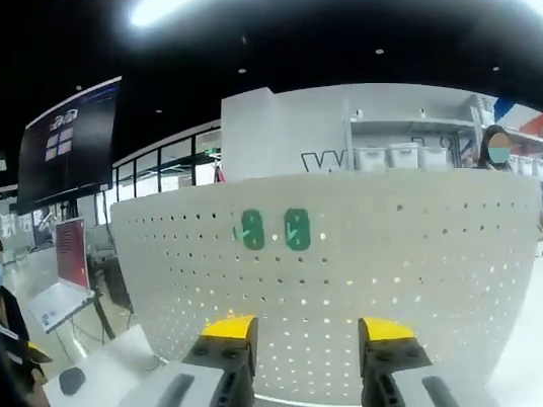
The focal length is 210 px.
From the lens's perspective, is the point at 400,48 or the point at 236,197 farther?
the point at 400,48

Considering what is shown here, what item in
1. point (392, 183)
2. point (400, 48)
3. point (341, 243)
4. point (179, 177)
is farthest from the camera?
point (179, 177)

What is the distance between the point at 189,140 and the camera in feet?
13.188

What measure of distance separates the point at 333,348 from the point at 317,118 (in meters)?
2.781

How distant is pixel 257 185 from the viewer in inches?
9.01

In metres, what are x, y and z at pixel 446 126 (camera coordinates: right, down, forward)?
(1.880, -0.926, 1.681)

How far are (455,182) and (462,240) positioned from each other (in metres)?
0.062

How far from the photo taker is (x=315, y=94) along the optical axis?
8.542 ft

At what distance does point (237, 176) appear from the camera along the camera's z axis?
2.870 m

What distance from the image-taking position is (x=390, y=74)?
2.086m

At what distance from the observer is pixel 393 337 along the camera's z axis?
0.068m

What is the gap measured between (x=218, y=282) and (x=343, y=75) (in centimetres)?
287.4

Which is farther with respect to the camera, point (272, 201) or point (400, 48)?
point (400, 48)

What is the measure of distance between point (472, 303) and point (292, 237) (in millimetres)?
238

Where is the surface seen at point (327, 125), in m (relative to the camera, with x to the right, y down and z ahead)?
(0.697, -1.029, 2.583)

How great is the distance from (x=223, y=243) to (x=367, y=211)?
0.166 m

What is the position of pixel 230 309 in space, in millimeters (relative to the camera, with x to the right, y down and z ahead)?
(-59, 139, 259)

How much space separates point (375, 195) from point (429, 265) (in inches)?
3.77

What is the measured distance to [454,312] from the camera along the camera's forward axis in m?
0.157

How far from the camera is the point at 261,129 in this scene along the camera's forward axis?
107.99 inches

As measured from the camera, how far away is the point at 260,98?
271.8cm

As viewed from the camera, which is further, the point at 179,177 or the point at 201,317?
the point at 179,177

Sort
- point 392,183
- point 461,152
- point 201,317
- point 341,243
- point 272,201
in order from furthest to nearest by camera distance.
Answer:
point 461,152 > point 201,317 > point 272,201 > point 341,243 > point 392,183
